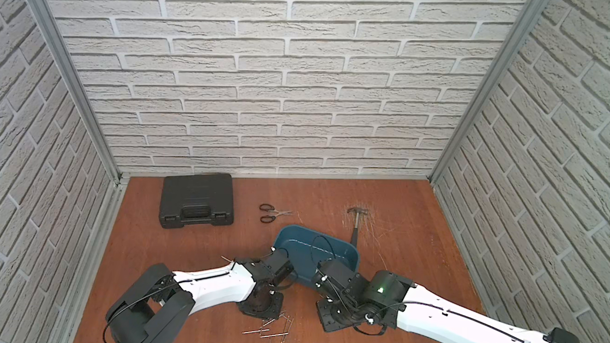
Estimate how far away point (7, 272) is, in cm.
73.2
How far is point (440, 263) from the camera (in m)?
1.011
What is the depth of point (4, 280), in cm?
72.3
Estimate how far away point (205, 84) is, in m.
0.992
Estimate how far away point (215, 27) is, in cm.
86.4
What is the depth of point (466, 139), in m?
1.089
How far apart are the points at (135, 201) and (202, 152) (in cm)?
28.5
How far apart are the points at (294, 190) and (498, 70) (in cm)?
67.8
